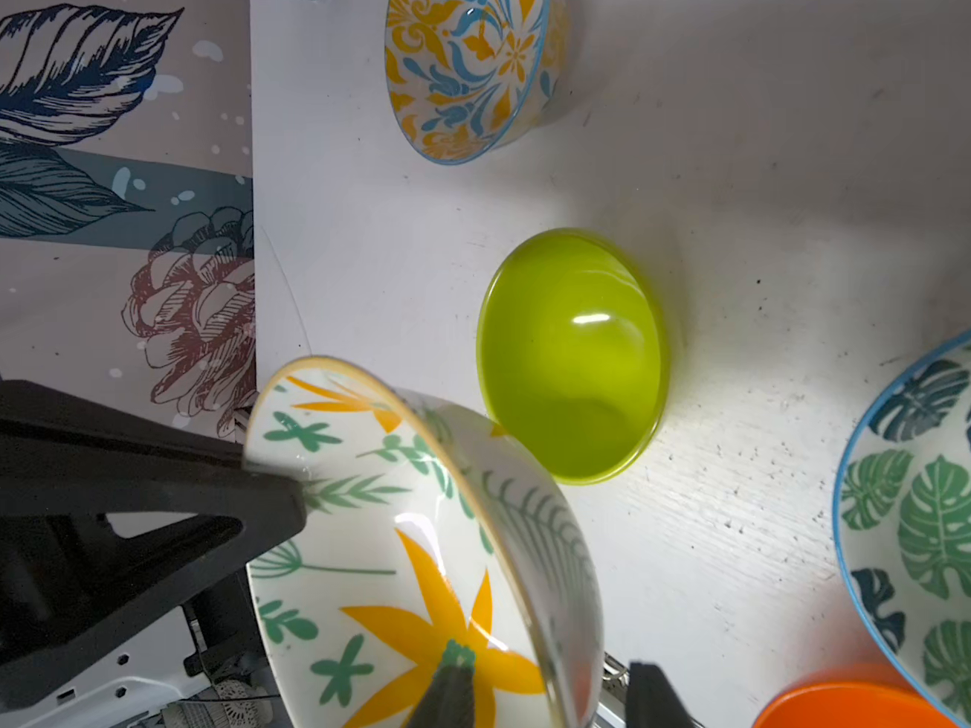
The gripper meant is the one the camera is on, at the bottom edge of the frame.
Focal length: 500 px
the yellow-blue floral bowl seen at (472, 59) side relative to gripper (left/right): left
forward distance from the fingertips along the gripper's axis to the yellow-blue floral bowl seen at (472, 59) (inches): 11
